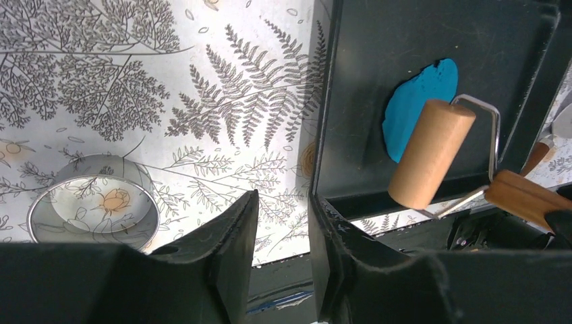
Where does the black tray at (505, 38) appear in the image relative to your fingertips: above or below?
In the image, the black tray at (505, 38) is above the fingertips.
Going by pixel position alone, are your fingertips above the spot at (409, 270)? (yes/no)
Yes.
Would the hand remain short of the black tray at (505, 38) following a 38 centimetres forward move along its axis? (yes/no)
No
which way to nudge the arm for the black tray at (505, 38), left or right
Right, as far as I can tell.
